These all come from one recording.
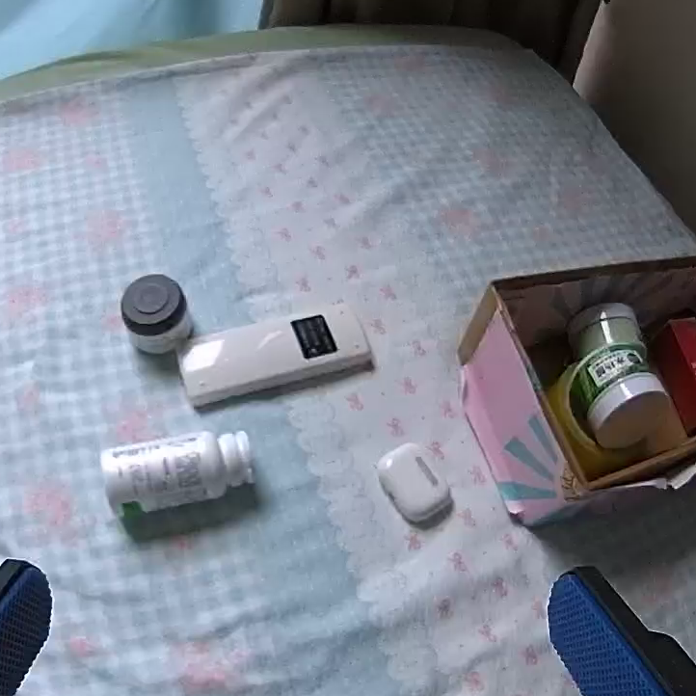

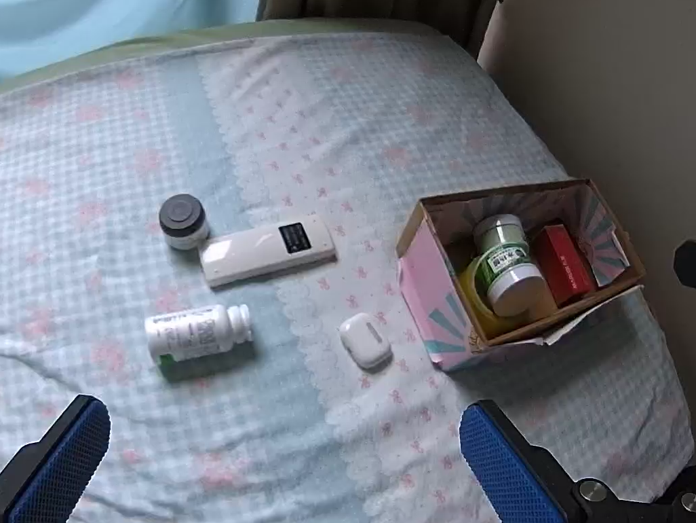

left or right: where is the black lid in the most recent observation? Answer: Left.
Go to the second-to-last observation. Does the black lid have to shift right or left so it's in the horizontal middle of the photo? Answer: Right.
